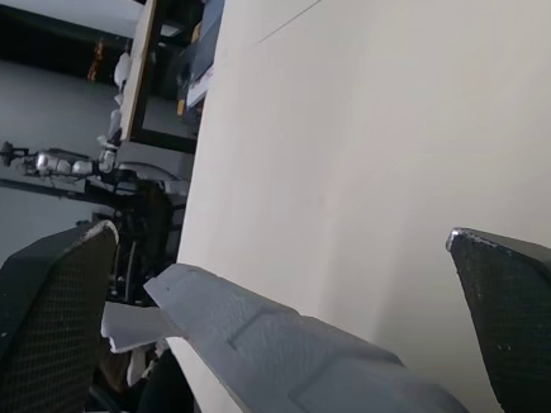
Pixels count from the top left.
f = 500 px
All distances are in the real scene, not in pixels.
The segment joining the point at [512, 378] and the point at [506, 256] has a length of 19 mm.
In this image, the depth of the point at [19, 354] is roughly 58 mm.
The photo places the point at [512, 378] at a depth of 81 mm.
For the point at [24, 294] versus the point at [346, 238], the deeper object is the point at [346, 238].
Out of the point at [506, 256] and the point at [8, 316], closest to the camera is the point at [8, 316].
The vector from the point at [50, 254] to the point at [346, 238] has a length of 222 mm.
